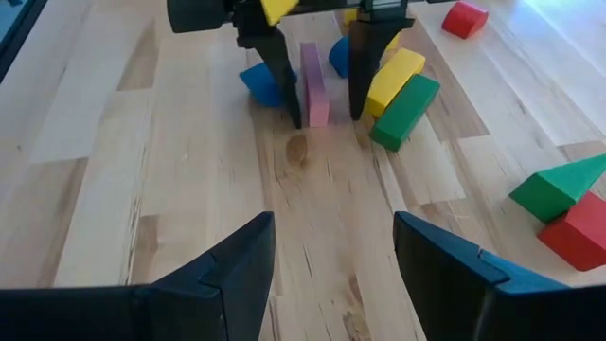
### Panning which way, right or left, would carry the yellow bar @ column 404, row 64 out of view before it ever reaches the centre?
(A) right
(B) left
(B) left

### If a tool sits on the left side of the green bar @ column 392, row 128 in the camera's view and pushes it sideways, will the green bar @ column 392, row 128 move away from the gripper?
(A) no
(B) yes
(B) yes

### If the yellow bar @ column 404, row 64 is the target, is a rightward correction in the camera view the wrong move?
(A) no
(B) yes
(A) no

